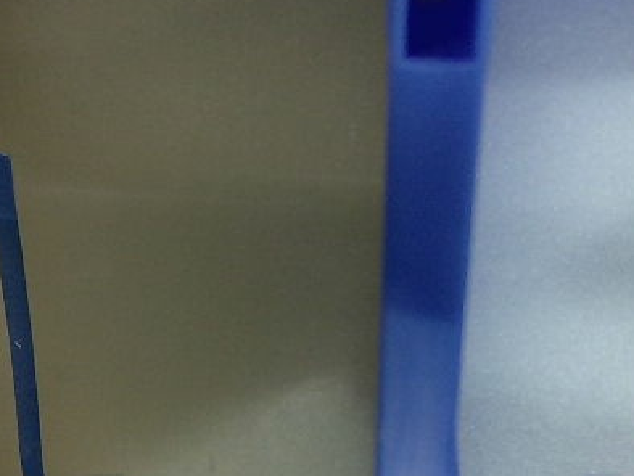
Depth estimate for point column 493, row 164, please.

About 20.2 cm.

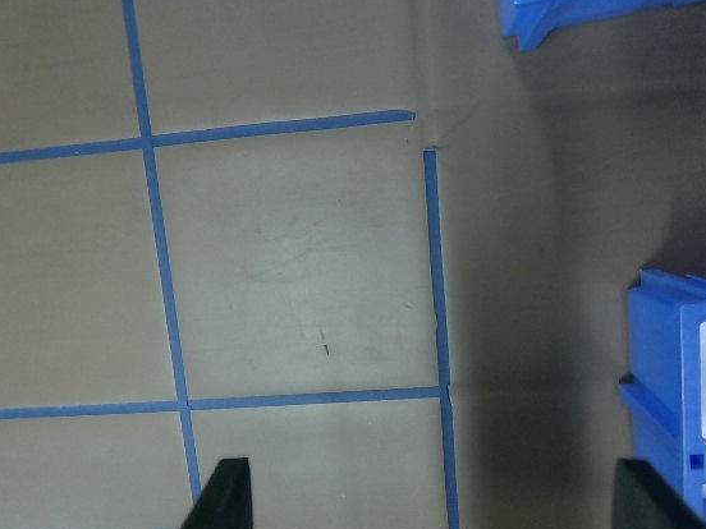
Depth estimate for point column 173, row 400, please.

About 54.5 cm.

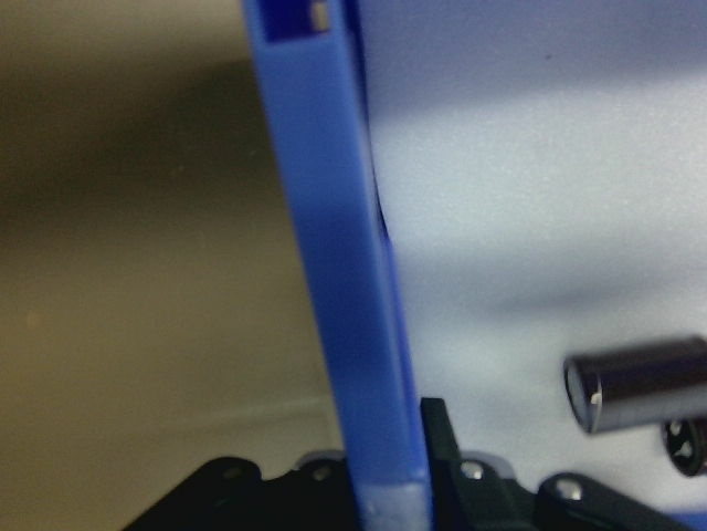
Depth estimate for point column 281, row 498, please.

About 10.3 cm.

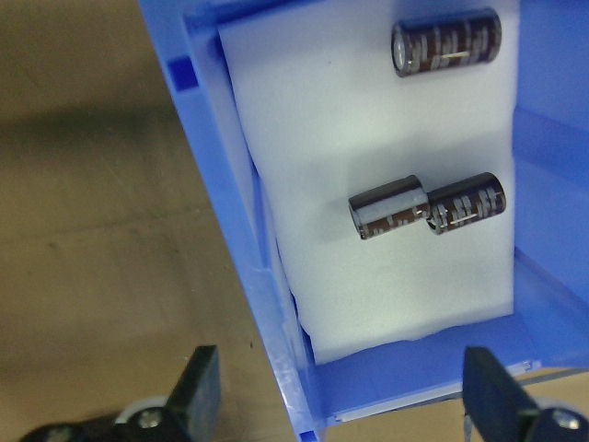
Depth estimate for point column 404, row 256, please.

About 35.4 cm.

